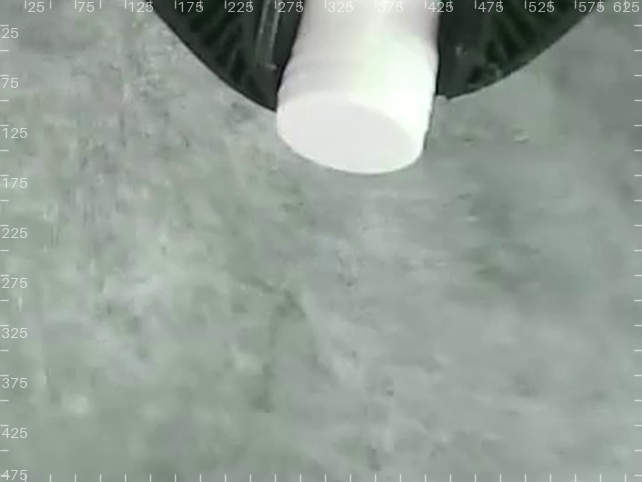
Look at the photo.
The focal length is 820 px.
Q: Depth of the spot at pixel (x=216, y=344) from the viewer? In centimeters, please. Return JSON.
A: {"answer_cm": 19.4}
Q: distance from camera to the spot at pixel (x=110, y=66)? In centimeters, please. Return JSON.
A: {"answer_cm": 21.3}
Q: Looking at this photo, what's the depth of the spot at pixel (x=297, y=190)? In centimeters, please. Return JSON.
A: {"answer_cm": 20.7}
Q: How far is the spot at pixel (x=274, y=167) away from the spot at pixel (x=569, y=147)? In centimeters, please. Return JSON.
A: {"answer_cm": 7.9}
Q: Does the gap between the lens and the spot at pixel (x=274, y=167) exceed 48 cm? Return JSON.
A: {"answer": false}
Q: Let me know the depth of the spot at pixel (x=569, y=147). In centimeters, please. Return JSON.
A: {"answer_cm": 21.8}
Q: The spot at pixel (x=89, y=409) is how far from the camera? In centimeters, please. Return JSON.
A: {"answer_cm": 18.7}
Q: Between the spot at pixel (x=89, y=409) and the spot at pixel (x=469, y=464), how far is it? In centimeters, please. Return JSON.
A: {"answer_cm": 8.7}
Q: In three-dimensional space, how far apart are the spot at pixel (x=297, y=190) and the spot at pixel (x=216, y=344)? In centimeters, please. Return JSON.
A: {"answer_cm": 4.4}
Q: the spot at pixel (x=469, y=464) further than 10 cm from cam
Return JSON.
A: {"answer": true}
